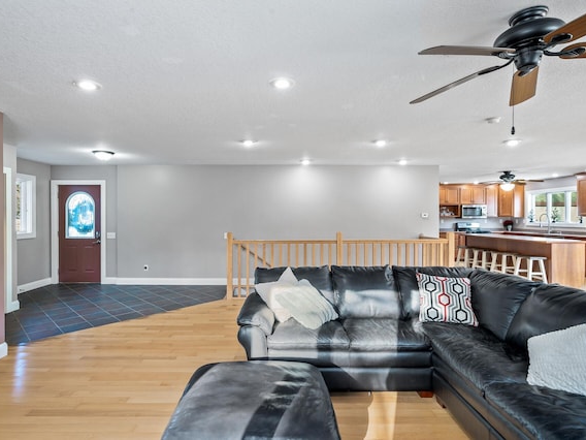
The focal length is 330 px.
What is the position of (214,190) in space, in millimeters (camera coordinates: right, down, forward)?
(-1663, -617, 6810)

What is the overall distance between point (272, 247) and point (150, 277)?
9.63 feet

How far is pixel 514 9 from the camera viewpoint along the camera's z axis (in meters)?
1.84

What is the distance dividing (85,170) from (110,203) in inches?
33.7

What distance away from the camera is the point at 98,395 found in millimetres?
2615

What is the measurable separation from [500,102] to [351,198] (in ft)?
12.5

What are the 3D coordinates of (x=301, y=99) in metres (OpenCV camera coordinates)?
(0.08, -1.15, 3.14)

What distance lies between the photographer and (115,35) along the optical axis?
2.01 m

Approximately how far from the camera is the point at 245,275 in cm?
678

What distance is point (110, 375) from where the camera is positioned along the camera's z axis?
293cm

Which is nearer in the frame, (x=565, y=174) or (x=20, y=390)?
(x=20, y=390)

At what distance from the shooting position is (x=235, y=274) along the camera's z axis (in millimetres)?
6757

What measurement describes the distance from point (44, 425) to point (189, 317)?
235cm

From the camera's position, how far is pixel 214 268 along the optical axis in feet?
22.3

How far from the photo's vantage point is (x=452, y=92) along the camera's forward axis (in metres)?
3.02

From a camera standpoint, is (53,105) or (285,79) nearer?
(285,79)

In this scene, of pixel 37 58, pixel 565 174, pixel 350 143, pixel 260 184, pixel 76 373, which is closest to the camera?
pixel 37 58

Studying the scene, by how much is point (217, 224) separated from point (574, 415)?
19.9 ft

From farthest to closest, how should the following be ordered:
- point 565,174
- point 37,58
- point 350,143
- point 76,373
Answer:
point 565,174
point 350,143
point 76,373
point 37,58

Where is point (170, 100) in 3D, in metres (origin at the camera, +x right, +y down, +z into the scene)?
(-1.19, -1.16, 3.14)

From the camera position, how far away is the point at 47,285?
6455mm

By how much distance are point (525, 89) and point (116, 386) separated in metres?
3.82
